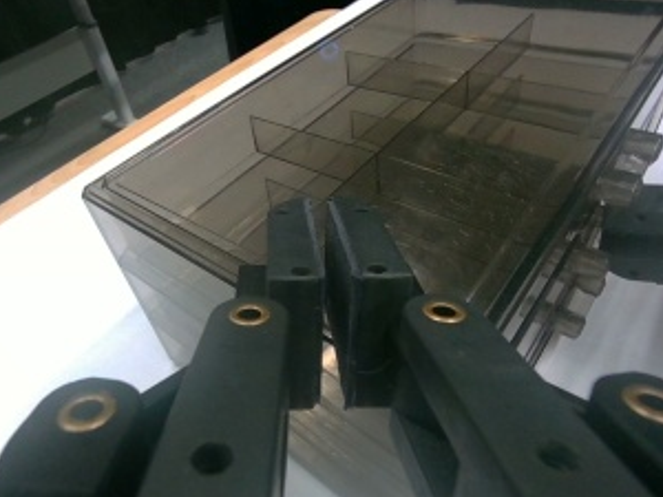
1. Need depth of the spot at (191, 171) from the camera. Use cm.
The spot at (191, 171) lies at roughly 18.5 cm from the camera.
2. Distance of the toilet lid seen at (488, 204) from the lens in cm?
I can't find the toilet lid in this picture.
